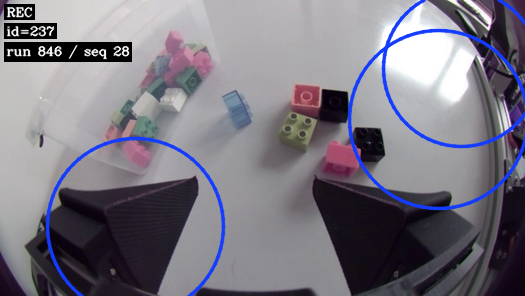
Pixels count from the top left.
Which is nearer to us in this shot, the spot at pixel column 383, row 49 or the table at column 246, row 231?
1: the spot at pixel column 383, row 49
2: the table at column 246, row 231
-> 2
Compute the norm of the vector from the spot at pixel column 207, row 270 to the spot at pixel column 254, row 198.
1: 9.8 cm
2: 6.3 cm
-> 1
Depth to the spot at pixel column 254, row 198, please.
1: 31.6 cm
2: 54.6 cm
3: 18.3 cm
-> 3
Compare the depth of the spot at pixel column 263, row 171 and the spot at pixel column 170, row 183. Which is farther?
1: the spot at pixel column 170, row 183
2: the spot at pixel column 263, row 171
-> 2
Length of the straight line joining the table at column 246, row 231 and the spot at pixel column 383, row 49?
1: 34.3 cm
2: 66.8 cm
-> 1
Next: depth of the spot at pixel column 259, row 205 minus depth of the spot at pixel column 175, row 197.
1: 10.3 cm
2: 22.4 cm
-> 1
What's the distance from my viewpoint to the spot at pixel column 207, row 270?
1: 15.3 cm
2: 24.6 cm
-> 1
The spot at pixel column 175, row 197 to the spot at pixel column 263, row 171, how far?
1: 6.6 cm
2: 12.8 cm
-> 2
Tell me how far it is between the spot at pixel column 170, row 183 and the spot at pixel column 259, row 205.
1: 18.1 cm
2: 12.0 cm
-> 2
